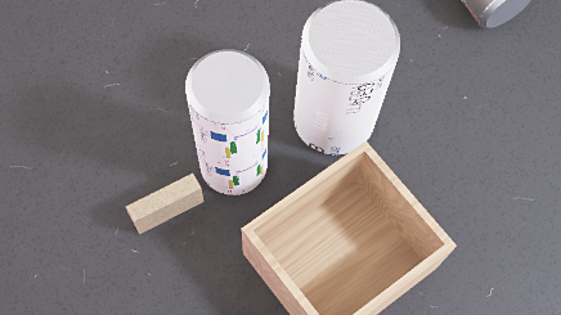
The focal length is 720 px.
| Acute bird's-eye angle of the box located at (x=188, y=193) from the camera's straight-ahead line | 57 deg |
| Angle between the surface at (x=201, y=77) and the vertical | 90 deg |
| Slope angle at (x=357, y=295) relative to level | 0 deg |
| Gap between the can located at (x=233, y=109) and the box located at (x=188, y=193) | 0.3 in |
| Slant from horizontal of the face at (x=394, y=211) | 90 deg |
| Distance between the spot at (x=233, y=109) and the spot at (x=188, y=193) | 4.3 in |
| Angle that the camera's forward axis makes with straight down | 24 deg |
